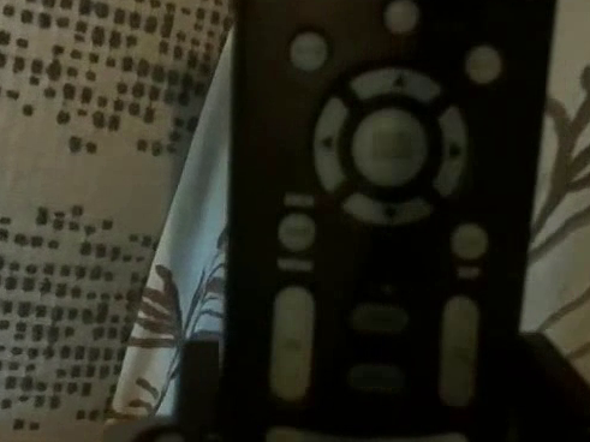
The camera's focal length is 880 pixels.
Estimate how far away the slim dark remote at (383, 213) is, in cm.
13.8
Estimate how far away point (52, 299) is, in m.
0.352
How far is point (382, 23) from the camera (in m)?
0.128
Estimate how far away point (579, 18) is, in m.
0.249
